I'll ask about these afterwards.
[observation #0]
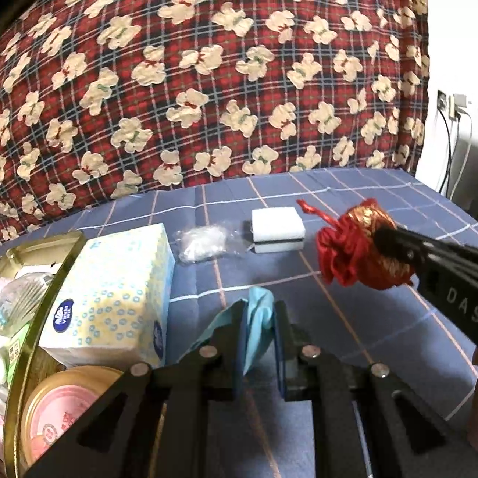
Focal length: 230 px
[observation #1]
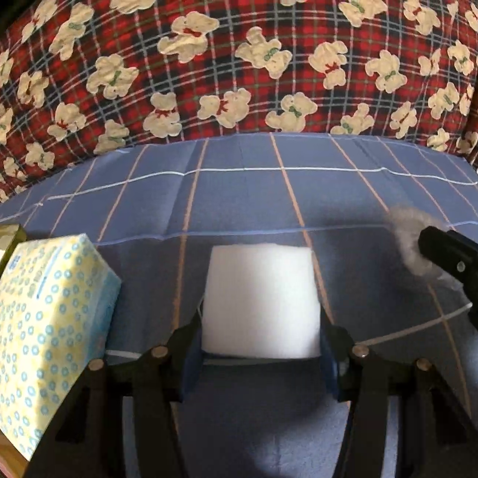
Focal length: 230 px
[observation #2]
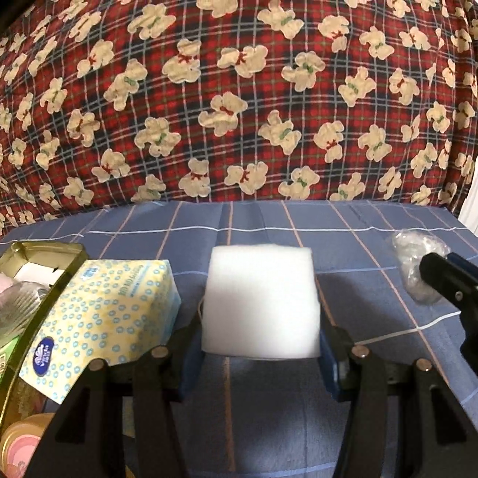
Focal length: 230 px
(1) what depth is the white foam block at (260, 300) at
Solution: 4.0 in
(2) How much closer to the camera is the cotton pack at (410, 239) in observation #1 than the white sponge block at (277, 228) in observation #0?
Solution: 4.8 in
